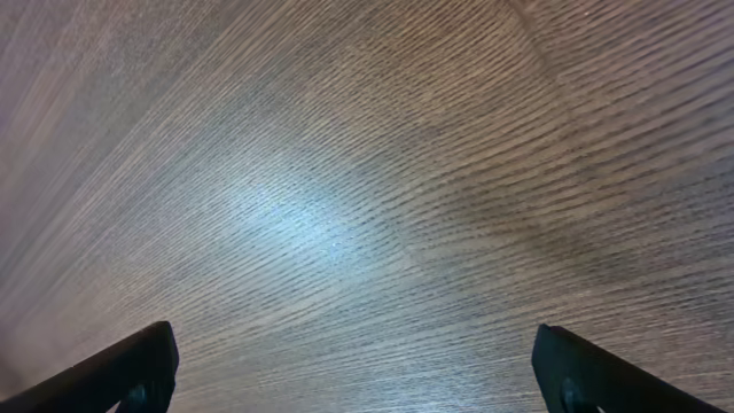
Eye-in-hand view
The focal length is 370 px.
Find the depth of the spot at (x=376, y=130). Roughly is fine. Use a full sentence. Answer: The spot at (x=376, y=130) sits 16 cm from the camera.
Which is nearer in depth, the spot at (x=218, y=246) or the spot at (x=390, y=211)? Use a full sentence. Answer: Of the spot at (x=218, y=246) and the spot at (x=390, y=211), the camera is closer to the spot at (x=390, y=211).
How far from the camera would you say the spot at (x=546, y=40) is? Roughly is fine. Use a full sentence. Answer: Seen from the camera, the spot at (x=546, y=40) lies at a depth of 13 cm.
How far is the spot at (x=233, y=274) from where the picture was taken? Roughly is fine. Use a full sentence. Answer: The depth of the spot at (x=233, y=274) is 22 cm.
Distance of the spot at (x=127, y=366) from camera < 12 cm? Return a boolean. Answer: True
Give me the range from the camera to the spot at (x=444, y=69). Roughly is fine. Use a full sentence. Answer: The camera's distance to the spot at (x=444, y=69) comes out to 15 cm.
Between the spot at (x=218, y=246) and the spot at (x=390, y=211), what's the distance? Roughly is fine. Use a full sentence. Answer: Between the spot at (x=218, y=246) and the spot at (x=390, y=211), the distance is 11 cm.
